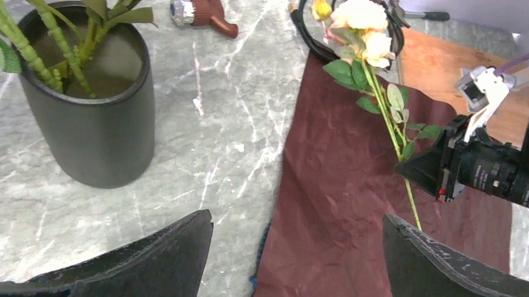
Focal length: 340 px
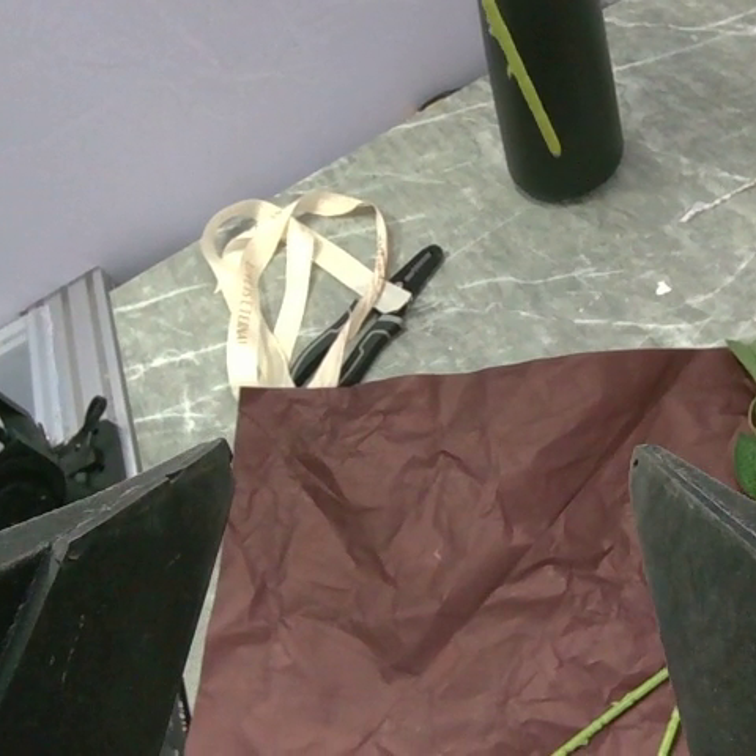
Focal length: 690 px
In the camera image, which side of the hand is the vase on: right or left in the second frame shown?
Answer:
right
